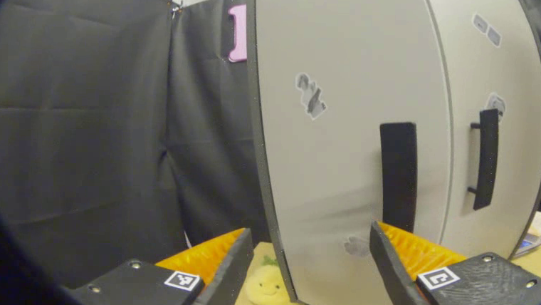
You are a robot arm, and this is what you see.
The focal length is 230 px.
Need depth of the point at (188, 58) from the camera. Use a full sentence.
Answer: From where the picture was taken, the point at (188, 58) is about 96.1 cm away.
How much distance separates the camera from the point at (207, 197)? Use a full sentence.
Answer: The distance from the camera to the point at (207, 197) is 108.3 cm.
What's the as-the-crow-flies distance from the point at (237, 17) to the point at (244, 185)? Use a full sentence.
Answer: The vector from the point at (237, 17) to the point at (244, 185) has a length of 87.5 cm.
Compute the depth of the point at (228, 45) in camera coordinates. Use a full sentence.
Answer: By my estimate, the point at (228, 45) is 91.0 cm from the camera.
How much distance separates the camera from the point at (132, 219)? Use a full sentence.
Answer: The point at (132, 219) has a depth from the camera of 83.1 cm.
If I'm looking through this camera, how far away is the point at (244, 185)? Use a full sentence.
Answer: The camera is separated from the point at (244, 185) by 102.4 cm.
